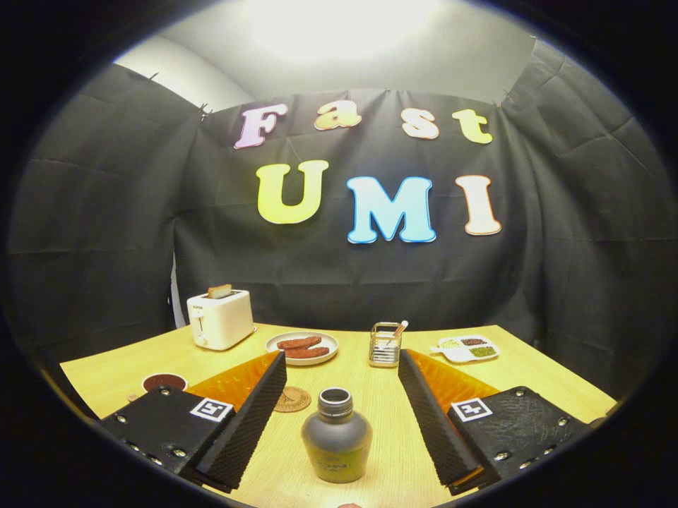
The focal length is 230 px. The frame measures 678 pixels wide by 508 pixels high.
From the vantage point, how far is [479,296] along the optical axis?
28.03 inches

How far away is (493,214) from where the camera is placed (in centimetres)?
72.7

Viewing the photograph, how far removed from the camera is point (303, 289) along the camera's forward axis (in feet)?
2.766

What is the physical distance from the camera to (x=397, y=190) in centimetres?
80.9

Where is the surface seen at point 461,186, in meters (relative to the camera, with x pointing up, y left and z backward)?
(0.302, -0.466, -0.764)

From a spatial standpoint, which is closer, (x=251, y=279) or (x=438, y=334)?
(x=438, y=334)

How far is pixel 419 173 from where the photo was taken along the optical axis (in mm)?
802

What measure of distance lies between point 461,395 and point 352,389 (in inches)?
14.60

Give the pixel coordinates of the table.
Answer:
[526,370]

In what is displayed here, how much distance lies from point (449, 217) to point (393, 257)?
0.271 meters

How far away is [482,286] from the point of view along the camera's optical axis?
0.711 metres

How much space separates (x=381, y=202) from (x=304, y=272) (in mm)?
407

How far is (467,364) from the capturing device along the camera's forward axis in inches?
16.03

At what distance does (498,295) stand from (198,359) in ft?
3.269

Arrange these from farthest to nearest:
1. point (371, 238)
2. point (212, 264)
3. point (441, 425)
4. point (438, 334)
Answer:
point (212, 264)
point (371, 238)
point (438, 334)
point (441, 425)

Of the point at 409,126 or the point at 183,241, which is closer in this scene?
the point at 409,126

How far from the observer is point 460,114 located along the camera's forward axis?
2.656ft

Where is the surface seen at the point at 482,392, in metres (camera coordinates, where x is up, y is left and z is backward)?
(-0.075, -0.068, -0.074)
